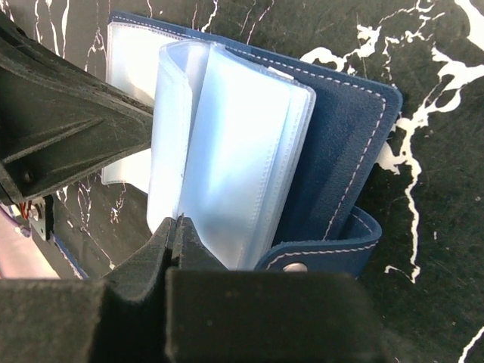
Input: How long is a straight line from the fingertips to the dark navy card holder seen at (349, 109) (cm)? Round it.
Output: About 8 centimeters from the dark navy card holder seen at (349, 109).
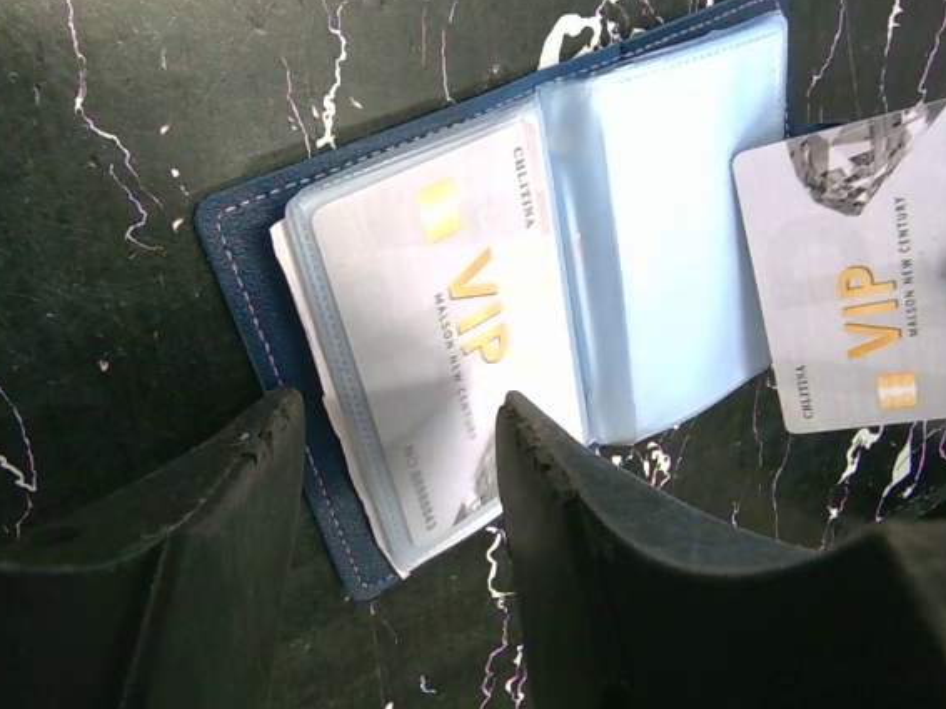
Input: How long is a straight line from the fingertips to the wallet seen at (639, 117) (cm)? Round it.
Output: About 8 centimeters from the wallet seen at (639, 117).
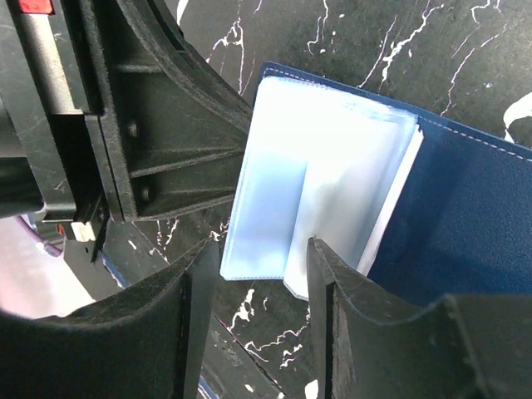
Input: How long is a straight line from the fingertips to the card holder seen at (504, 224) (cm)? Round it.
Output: About 9 centimeters from the card holder seen at (504, 224).
